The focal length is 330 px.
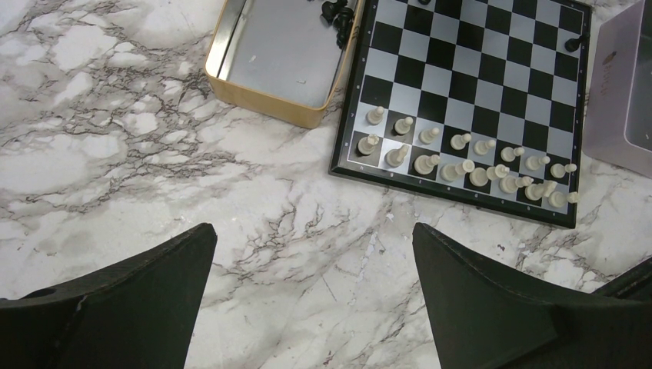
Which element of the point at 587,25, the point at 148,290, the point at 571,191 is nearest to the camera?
the point at 148,290

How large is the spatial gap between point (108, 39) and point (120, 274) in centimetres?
34.0

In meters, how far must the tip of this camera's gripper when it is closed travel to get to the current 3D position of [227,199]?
0.200

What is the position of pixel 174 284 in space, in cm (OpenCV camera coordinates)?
(-5.1, 3.1, 10.8)

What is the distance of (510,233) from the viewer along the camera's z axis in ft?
1.214

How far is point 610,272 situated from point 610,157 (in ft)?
0.442

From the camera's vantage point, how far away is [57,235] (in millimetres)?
298

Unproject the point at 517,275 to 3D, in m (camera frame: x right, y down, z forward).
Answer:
(0.050, 0.023, 0.088)

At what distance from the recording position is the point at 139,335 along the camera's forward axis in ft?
0.292

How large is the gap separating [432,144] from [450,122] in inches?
1.33

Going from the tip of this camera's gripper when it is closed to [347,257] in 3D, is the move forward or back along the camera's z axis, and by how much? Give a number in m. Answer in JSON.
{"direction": "forward", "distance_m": 0.189}

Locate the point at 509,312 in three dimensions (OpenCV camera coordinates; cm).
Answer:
(3.9, 2.7, 7.2)

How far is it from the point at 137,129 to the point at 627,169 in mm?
562

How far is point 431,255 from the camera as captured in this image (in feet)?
0.404

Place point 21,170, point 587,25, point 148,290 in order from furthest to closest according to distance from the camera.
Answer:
point 587,25
point 21,170
point 148,290

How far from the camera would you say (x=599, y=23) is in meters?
0.431

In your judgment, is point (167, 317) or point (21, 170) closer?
point (167, 317)

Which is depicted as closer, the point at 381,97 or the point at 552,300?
the point at 552,300

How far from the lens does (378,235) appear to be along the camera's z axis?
0.346 meters

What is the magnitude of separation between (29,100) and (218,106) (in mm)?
172

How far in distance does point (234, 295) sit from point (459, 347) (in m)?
0.258

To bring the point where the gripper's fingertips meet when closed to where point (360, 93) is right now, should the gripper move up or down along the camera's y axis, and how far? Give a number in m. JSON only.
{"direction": "up", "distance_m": 0.118}

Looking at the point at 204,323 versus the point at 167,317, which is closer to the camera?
the point at 167,317

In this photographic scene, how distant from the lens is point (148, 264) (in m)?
0.096

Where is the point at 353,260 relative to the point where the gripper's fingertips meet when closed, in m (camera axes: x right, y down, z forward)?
(0.032, 0.055, 0.189)

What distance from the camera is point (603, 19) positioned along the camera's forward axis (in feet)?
1.421

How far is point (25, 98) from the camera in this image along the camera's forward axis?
0.310 metres
